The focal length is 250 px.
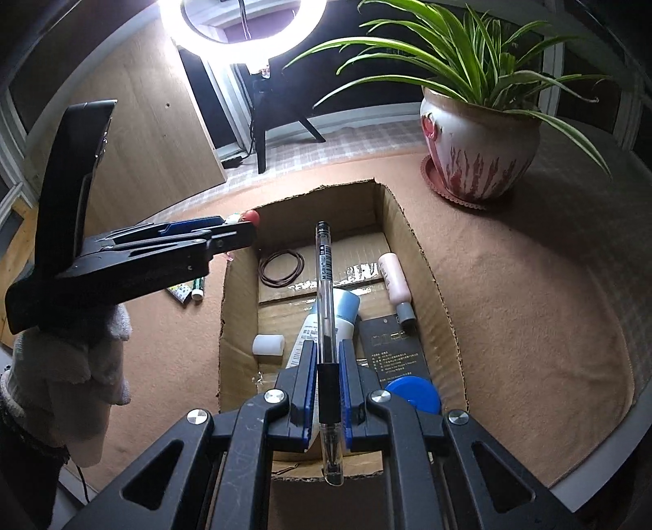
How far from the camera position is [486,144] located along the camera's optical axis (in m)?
0.194

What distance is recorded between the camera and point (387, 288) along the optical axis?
23.4 centimetres

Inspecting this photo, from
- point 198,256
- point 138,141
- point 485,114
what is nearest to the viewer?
point 198,256

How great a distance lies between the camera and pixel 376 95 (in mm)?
468

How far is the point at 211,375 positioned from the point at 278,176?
0.347 meters

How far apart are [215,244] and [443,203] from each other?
290 mm

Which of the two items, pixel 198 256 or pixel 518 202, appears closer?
pixel 198 256

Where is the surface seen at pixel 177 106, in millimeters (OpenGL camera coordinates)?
(-280, 328, -320)

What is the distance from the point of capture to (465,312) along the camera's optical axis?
8.84 inches

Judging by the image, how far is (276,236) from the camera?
0.987 feet

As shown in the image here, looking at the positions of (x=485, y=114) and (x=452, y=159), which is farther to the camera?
(x=452, y=159)

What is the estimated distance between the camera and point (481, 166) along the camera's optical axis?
0.731ft

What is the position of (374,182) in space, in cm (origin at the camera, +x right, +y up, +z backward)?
(5.1, 11.0, -25.7)

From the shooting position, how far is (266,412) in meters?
0.070

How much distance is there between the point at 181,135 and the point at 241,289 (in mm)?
370

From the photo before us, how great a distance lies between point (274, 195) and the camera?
385 mm

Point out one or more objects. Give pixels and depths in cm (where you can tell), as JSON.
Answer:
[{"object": "clear pen", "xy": [326, 293]}, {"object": "white pot", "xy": [481, 150], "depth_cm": 20.4}, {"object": "brown cardboard box", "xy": [432, 285], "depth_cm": 18.1}]

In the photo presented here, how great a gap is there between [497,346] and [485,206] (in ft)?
0.627
